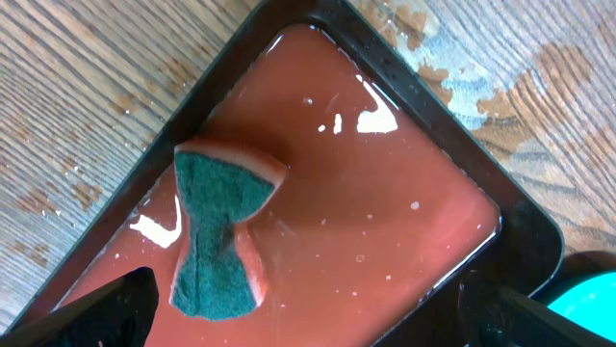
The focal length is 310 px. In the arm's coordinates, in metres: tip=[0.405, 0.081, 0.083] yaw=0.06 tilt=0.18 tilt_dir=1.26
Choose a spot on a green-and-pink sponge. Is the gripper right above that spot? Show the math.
Green-and-pink sponge: at (217, 236)
Spot straight below the gripper: (297, 192)
Error right in the image ≈ -0.040 m
Error up in the image ≈ -0.014 m
Image right, in the arm's axes = (cos(yaw), sin(yaw)) = (cos(0.06), sin(0.06)) = (0.998, 0.060)
Image up, in the arm's axes = (-sin(yaw), cos(yaw)) = (-0.060, 0.998)
Move = error right × image right + error up × image up = -0.040 × (0.998, 0.060) + (-0.014) × (-0.060, 0.998) = (-0.039, -0.016) m
Target = tip + move = (0.405, 0.081) + (-0.039, -0.016) = (0.366, 0.065) m
Distance to move = √((-0.039)² + (-0.016)²) = 0.042 m
Lined up (within 0.02 m)? 0.042 ≥ 0.02, so no
